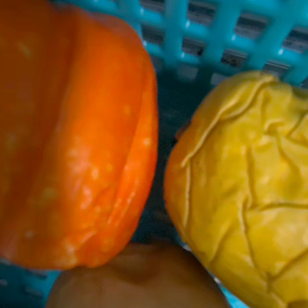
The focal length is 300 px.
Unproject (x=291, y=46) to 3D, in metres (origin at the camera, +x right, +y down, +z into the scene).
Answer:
(0.031, -0.022, 0.072)

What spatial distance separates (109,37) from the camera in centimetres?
6.7

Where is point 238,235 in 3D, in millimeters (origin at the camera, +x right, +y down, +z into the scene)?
(19, 18, 67)

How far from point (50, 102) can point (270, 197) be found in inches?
1.95

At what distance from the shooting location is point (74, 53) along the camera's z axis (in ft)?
0.205

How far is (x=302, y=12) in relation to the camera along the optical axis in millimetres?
60

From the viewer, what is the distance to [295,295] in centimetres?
6.7

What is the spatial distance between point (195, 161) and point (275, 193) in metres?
0.019

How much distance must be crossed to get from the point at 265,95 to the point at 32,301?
11.7 centimetres

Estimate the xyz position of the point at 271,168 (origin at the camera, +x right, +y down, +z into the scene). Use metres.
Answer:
(0.026, 0.003, 0.066)

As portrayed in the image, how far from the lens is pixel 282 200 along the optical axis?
6.5cm

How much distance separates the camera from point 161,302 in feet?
0.238

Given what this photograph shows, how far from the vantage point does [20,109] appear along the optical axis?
0.191 ft

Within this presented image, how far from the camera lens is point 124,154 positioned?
0.065 meters

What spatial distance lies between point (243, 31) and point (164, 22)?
19mm

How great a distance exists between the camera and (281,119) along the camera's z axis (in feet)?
0.222
